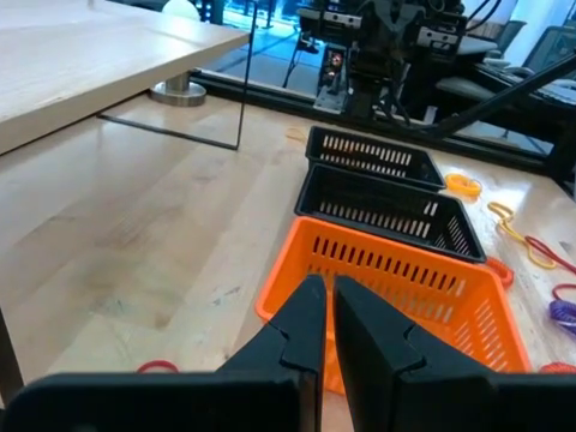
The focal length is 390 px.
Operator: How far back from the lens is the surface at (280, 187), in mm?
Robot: 458 mm
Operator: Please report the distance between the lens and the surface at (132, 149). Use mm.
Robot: 473 mm
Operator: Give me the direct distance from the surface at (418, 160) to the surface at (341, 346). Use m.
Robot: 0.445 m
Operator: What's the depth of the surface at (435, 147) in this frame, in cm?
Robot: 69.7 cm
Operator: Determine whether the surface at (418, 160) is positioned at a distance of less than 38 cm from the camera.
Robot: Nope
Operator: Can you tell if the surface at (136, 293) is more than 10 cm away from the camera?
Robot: Yep
